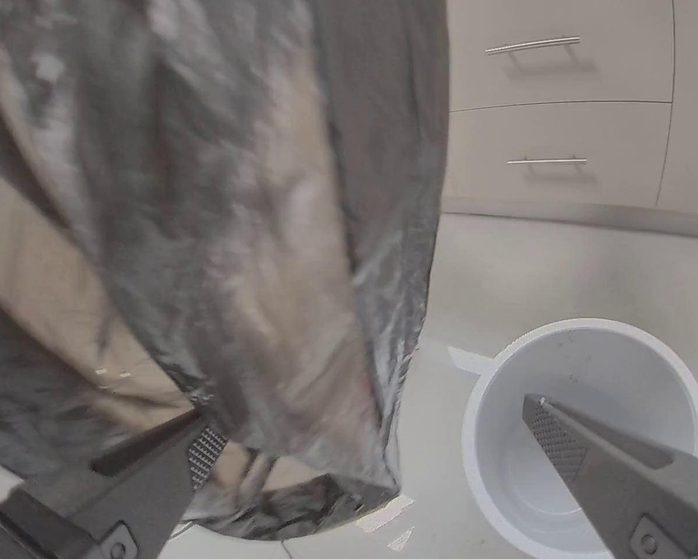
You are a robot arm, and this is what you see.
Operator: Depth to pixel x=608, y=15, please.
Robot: 0.226 meters
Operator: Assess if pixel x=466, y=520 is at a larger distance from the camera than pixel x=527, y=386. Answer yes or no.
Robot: yes
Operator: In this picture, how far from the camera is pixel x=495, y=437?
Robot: 0.302 meters
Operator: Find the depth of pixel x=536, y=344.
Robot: 0.274 meters
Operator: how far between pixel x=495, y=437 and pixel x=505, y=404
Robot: 0.041 meters
